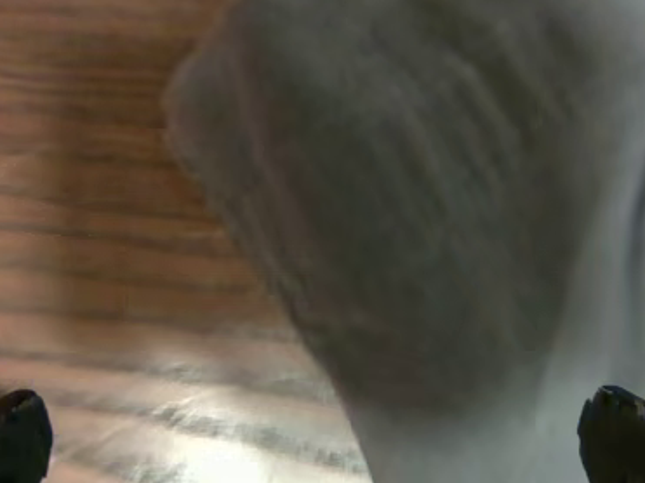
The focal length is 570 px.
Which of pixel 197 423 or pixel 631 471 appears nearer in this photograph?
pixel 631 471

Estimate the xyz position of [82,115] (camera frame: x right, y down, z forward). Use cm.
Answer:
(-6.0, -3.2, 14.0)

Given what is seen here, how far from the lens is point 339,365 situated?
149 millimetres

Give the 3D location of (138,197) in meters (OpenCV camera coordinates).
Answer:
(-0.047, -0.011, 0.142)

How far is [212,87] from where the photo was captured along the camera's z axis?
0.141 meters

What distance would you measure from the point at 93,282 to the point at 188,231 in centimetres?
2.7

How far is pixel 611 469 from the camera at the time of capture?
89mm

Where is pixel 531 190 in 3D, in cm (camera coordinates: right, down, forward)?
(5.5, -1.4, 14.9)

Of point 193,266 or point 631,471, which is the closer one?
point 631,471

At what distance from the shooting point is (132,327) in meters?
0.145

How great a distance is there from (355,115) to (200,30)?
4.5cm

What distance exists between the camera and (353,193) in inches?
5.75

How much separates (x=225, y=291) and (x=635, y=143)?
0.116m

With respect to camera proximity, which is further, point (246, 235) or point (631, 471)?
point (246, 235)

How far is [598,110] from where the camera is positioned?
0.488ft

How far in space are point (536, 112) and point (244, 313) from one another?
93mm

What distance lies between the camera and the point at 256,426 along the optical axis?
14.9cm

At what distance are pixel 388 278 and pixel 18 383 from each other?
0.098 meters

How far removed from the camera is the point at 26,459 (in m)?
0.090

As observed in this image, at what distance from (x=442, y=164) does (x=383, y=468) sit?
82mm

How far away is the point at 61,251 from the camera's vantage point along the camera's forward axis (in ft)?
0.465
